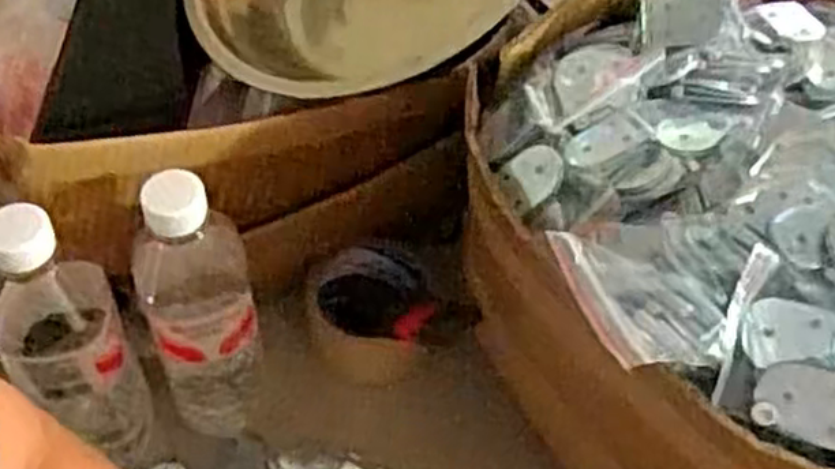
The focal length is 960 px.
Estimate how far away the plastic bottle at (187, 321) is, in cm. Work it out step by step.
Edge pixels: (168, 168), (223, 439)
True size ≈ 16.5 cm
Size in the image = √((223 − 168)² + (439 − 168)²) = 277 px
Depth = focal length × true size ÷ size in the image = 960 × 16.5 ÷ 277 = 57.2 cm
